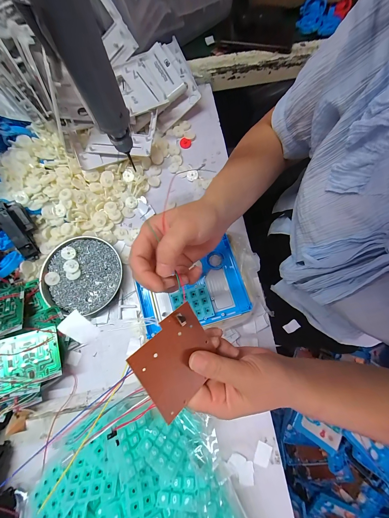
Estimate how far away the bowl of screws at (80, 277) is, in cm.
37.1
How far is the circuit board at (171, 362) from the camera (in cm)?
19.1
